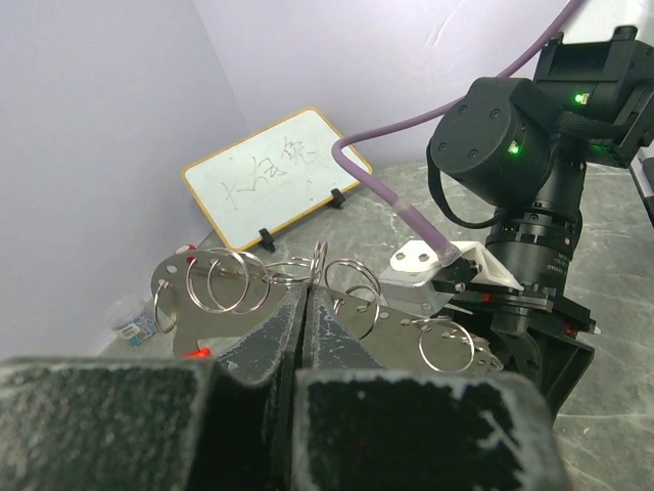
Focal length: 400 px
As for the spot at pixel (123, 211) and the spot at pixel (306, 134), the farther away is the spot at pixel (306, 134).
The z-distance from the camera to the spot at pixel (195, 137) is 808 millimeters.
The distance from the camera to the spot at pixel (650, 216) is 453 millimeters.
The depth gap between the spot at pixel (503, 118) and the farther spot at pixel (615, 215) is 240 millimeters.
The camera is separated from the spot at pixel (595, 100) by 266 millimeters.
